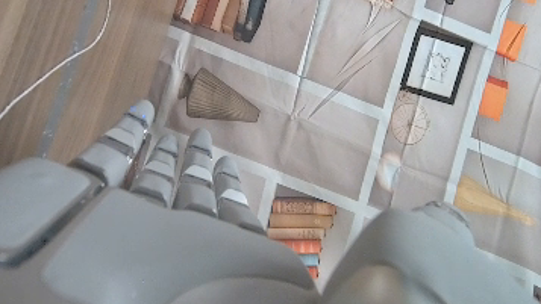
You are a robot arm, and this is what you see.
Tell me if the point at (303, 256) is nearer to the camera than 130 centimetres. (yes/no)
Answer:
yes
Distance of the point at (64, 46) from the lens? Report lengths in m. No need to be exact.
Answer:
Close to 0.22 metres.
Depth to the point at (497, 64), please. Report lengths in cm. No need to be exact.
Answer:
Somewhere near 63 centimetres.
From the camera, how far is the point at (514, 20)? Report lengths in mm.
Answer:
Its depth is about 631 millimetres.
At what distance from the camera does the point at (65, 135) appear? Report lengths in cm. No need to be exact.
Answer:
The point at (65, 135) sits about 27 centimetres away.
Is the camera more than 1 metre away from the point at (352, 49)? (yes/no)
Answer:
no
